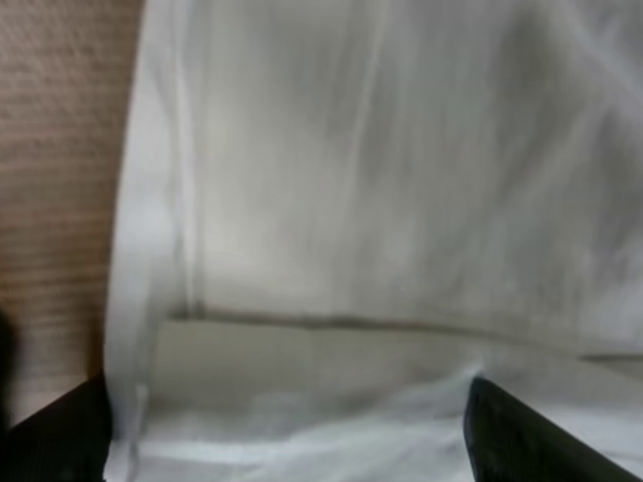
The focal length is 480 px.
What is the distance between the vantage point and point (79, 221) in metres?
0.080

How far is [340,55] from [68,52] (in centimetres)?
4.1

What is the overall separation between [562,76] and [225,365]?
0.251ft

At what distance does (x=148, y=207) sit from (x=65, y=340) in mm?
34

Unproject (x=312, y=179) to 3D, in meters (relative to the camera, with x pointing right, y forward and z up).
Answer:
(-0.002, 0.080, 0.010)

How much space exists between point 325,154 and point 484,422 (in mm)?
56

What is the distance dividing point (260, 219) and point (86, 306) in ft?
0.123

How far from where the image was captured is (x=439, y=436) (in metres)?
0.100

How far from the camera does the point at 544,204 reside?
0.090m

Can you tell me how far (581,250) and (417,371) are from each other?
0.129 ft

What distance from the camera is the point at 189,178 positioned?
76 mm

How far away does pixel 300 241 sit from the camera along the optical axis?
0.275 feet

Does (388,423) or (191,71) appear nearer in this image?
(191,71)

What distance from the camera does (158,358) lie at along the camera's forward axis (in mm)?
85

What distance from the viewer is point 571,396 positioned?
106 mm

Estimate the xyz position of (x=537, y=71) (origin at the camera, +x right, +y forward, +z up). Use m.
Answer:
(0.035, 0.080, 0.028)

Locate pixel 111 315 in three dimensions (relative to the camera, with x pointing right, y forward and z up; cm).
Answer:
(-3.8, 8.5, -1.4)

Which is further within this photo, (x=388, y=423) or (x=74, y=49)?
(x=388, y=423)

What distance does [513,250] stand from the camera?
0.092 meters

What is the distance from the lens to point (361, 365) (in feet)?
0.302

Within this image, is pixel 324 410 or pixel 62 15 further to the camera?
pixel 324 410
